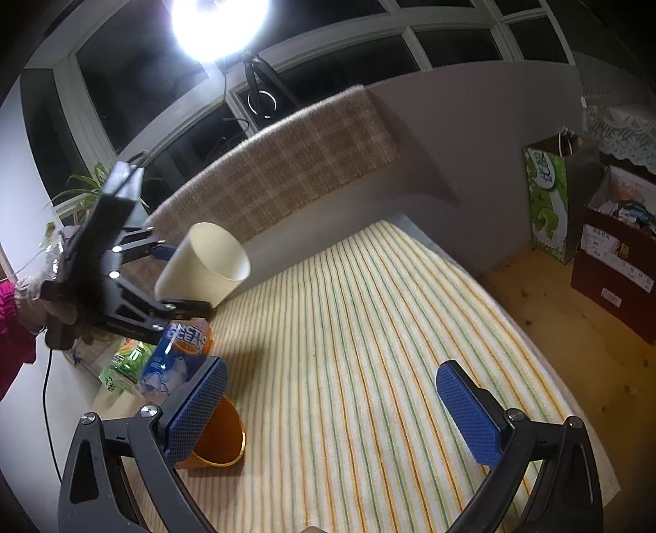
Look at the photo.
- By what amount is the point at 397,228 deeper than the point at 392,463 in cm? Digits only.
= 20.2
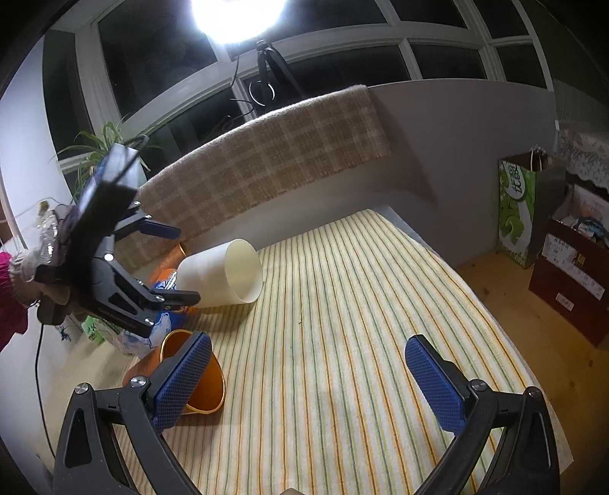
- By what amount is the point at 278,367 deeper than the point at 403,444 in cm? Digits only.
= 8.6
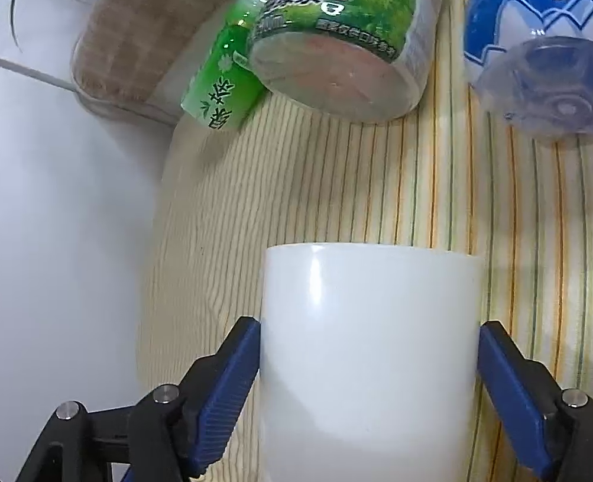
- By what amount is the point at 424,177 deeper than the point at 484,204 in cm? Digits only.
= 2.6
